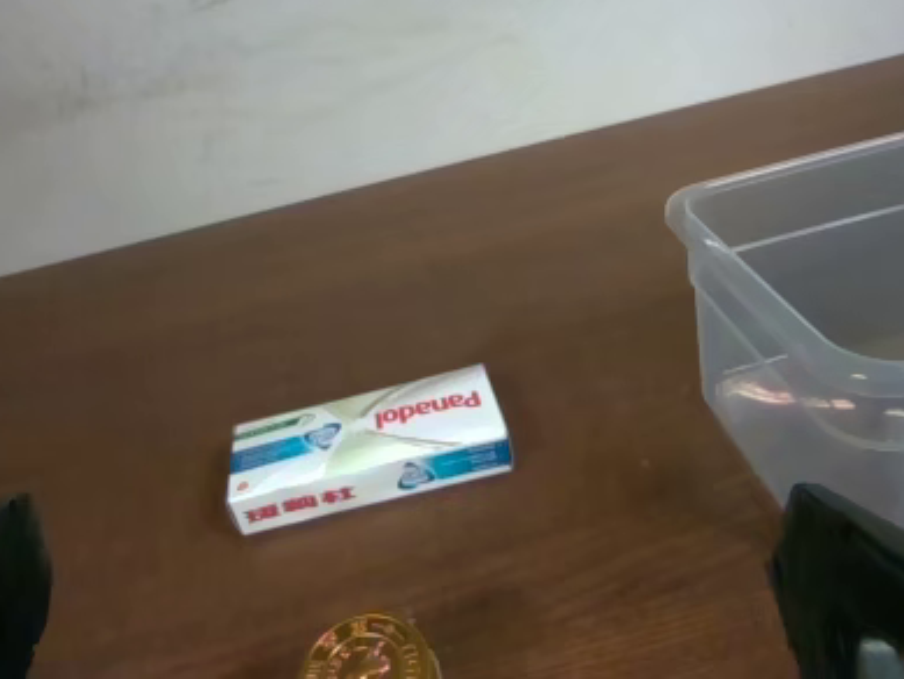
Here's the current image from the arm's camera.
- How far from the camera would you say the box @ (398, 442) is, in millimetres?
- 326mm
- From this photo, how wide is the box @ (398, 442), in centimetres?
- 4.8cm
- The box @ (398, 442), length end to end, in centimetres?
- 12.2cm
